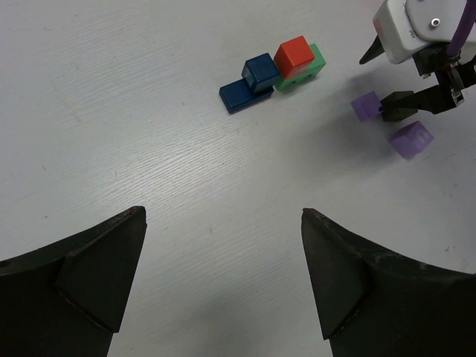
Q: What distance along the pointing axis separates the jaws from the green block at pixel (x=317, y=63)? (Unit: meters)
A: Roughly 0.249 m ahead of the tips.
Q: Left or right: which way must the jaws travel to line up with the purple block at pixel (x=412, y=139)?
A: The answer is right.
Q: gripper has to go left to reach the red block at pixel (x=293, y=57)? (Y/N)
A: N
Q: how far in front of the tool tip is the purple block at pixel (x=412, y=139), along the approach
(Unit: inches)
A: Approx. 7.1 in.
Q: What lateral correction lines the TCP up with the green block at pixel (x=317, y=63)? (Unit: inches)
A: Approximately 4.2 in to the right.
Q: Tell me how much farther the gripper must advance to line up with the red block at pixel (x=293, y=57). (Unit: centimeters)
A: 21.7 cm.
